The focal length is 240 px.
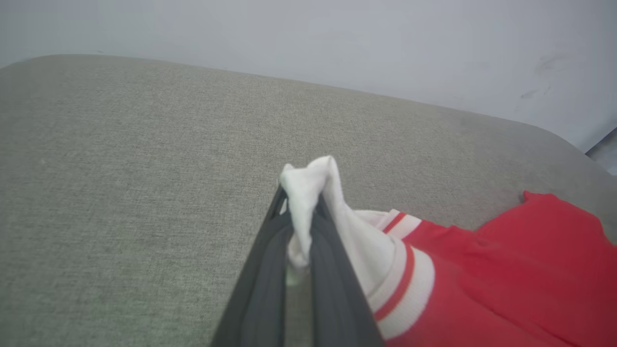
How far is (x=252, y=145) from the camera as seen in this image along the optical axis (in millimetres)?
240

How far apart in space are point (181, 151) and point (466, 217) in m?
0.282

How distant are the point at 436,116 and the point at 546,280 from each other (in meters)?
0.282

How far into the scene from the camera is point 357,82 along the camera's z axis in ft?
1.948

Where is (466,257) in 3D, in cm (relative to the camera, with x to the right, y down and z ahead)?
(13.4, 7.7, 19.2)

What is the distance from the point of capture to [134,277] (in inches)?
5.46

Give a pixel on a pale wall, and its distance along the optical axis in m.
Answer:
[337,38], 0.520 m

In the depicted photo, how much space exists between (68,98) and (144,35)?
314 millimetres

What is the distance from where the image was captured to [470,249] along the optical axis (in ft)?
0.635

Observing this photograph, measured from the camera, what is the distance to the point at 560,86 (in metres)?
0.649

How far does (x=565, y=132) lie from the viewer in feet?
2.536

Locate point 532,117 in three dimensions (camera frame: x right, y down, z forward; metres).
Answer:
(0.724, -0.154, 0.719)

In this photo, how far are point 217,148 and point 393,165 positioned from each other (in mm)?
187

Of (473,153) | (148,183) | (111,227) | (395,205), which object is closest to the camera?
(111,227)

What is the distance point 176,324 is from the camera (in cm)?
12.9

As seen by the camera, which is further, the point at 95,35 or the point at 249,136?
the point at 95,35

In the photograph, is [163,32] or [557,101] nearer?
[163,32]

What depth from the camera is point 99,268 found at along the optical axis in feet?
0.453
